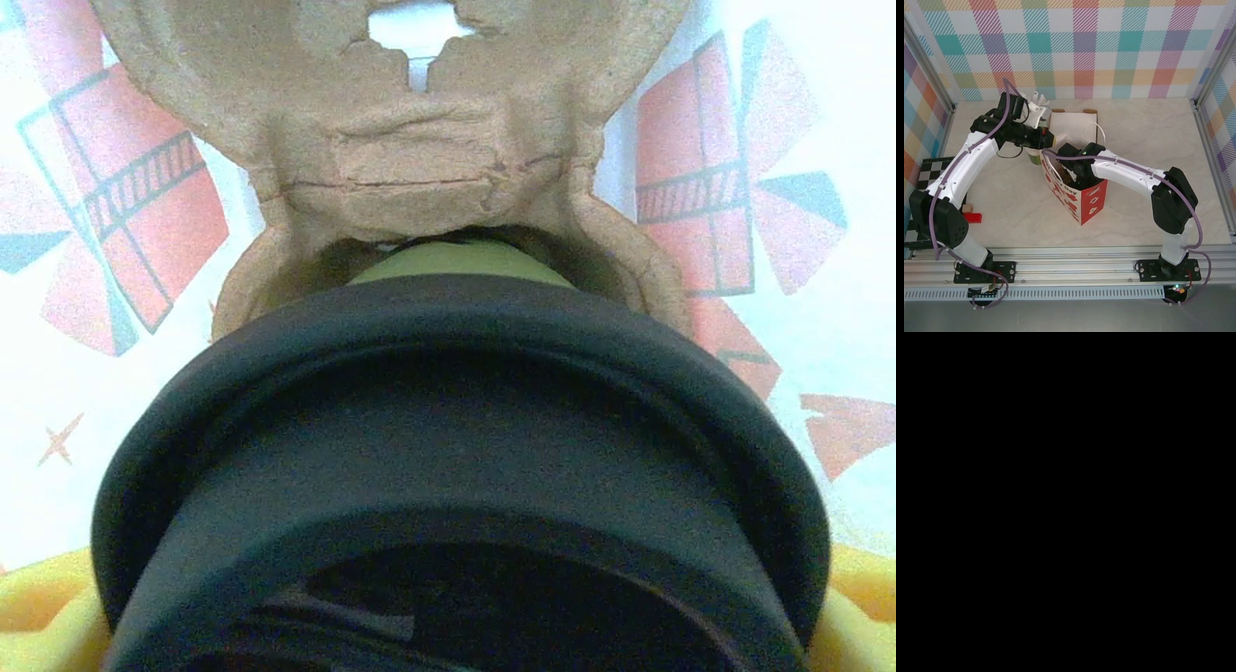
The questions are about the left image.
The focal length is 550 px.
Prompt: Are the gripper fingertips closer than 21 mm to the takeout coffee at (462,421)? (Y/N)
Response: N

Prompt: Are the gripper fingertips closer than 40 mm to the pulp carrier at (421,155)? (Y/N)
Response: N

